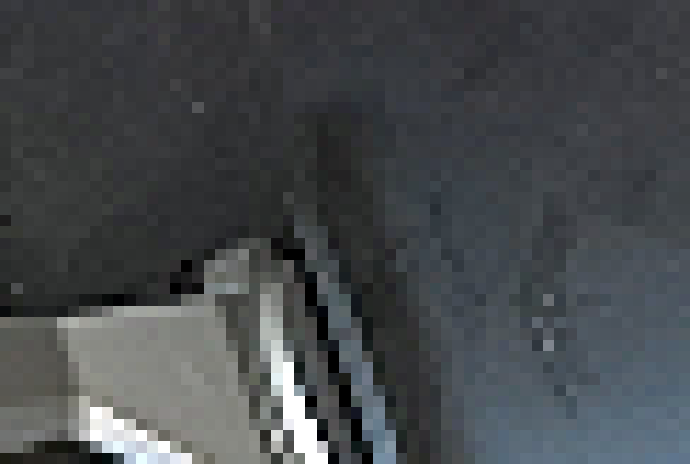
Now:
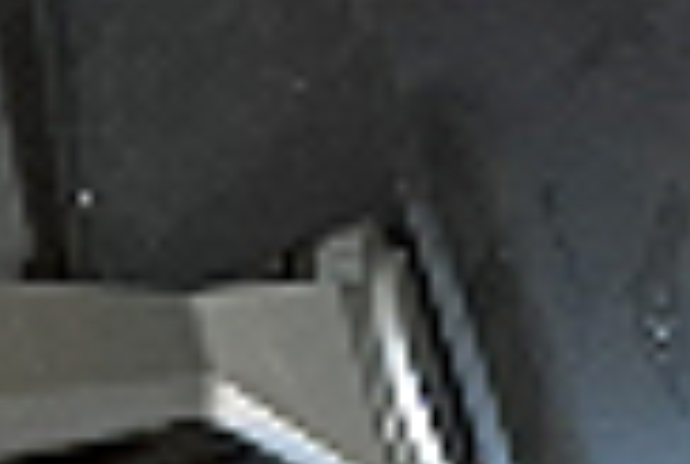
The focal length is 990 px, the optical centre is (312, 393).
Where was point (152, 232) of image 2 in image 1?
[60, 249]
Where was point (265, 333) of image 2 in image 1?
[140, 354]
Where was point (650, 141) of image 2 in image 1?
[532, 153]
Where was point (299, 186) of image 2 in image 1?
[202, 202]
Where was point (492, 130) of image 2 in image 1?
[382, 144]
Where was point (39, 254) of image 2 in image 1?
out of view
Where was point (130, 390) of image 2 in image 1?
out of view
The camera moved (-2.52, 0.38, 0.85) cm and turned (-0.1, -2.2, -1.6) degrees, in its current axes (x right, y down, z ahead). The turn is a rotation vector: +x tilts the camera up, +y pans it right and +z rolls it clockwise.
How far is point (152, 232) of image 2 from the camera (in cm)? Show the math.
Same point in image 1: (60, 249)
Lens distortion: small
Without the rotation = (60, 249) rotated by (0.1, 2.2, 1.6) degrees = (104, 242)
Disparity in x = 104 − 152 = -48 px
Pixels from centre = 104 − 312 = -208 px
Depth = (focal length × move right − pixels from centre × move ahead) / disparity = (990 × (-2.52) − (-208) × 0.85) / (-48) = (-2494.8 − (-176.8)) / (-48) = -2318 / (-48) = 48.3 cm
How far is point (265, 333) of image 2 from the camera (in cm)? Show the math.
Same point in image 1: (140, 354)
Lens distortion: small
Without the rotation = (140, 354) rotated by (0.1, 2.2, 1.6) degrees = (180, 348)
Disparity in x = 180 − 265 = -85 px
Pixels from centre = 180 − 312 = -132 px
Depth = (focal length × move right − pixels from centre × move ahead) / disparity = (990 × (-2.52) − (-132) × 0.85) / (-85) = (-2494.8 − (-112.2)) / (-85) = -2382.6 / (-85) = 28.0 cm
